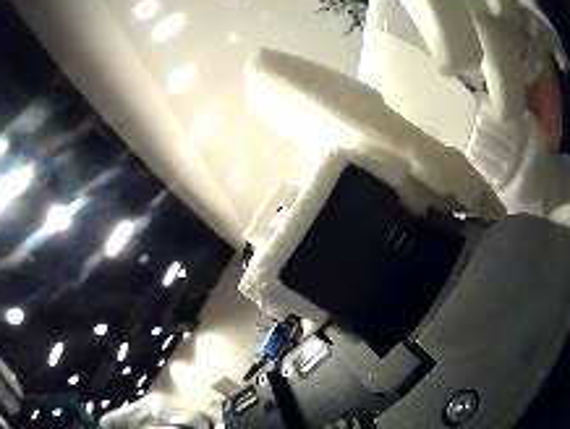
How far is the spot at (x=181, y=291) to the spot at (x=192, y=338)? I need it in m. The distance is about 1.67 m.
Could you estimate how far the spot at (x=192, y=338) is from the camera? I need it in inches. Roughly 185 in from the viewpoint.
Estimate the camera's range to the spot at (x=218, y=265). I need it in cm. The camera is 529 cm from the spot at (x=218, y=265).
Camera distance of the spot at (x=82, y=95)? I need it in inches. Roughly 61 in from the viewpoint.
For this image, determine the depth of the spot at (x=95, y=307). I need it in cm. It's 241 cm away.
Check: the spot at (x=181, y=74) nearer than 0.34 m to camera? no
